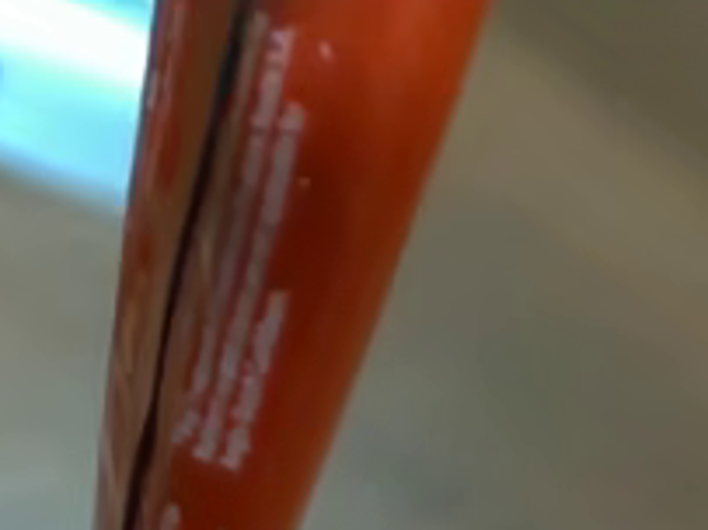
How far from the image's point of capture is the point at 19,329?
1.010 feet

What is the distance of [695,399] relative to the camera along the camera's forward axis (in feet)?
1.249

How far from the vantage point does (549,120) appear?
1.307 feet

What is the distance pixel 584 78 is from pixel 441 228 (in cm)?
8.4

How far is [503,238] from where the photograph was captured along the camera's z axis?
1.231 feet

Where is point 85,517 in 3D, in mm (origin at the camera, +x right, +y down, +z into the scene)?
(-72, 68, 296)

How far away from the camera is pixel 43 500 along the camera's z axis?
294 millimetres

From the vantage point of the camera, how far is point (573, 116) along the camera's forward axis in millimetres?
403

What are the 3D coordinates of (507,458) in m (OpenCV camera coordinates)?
(0.044, 0.058, 0.349)

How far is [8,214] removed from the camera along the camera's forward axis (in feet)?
1.042

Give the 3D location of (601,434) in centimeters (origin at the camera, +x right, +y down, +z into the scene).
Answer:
(7.3, 5.2, 36.4)

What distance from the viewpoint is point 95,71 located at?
0.277 m

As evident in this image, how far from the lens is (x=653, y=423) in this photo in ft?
1.221
